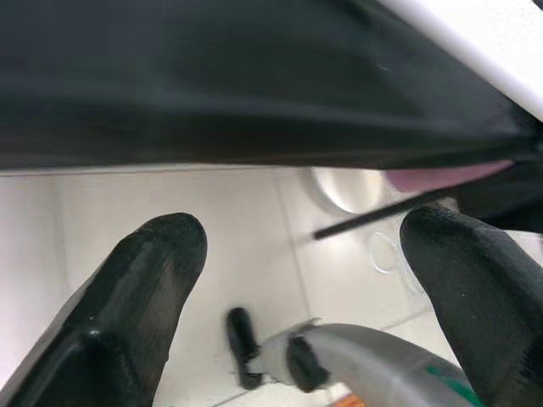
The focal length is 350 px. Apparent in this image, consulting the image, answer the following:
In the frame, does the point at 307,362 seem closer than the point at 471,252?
No

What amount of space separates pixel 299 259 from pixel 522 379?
2.688 feet

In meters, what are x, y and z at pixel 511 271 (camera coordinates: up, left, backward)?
(-0.013, -0.045, -0.065)

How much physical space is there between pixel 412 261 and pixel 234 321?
28.16 inches

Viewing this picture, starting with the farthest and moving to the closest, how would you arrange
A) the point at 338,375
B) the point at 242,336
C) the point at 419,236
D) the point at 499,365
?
1. the point at 242,336
2. the point at 338,375
3. the point at 419,236
4. the point at 499,365

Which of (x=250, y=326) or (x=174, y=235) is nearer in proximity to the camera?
(x=174, y=235)

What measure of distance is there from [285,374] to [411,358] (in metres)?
0.210

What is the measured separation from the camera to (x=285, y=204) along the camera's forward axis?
0.916 meters

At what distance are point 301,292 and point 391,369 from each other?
0.494m

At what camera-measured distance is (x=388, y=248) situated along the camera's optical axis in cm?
100.1

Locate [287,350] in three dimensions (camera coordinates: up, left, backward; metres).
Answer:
(-0.212, -0.019, -0.495)

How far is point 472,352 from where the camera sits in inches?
2.86

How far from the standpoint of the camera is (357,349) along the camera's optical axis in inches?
15.64

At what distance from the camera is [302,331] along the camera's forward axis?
495 millimetres

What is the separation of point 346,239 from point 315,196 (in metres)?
0.149

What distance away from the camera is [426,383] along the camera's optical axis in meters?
0.328

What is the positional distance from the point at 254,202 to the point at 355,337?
514 mm

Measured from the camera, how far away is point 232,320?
0.757 metres

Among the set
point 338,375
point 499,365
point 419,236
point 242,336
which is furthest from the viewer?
point 242,336

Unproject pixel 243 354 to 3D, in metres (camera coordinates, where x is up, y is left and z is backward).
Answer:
(-0.322, 0.065, -0.735)

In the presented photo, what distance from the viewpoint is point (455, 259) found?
7.7 cm

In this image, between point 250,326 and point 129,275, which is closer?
point 129,275

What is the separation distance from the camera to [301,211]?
0.930 m
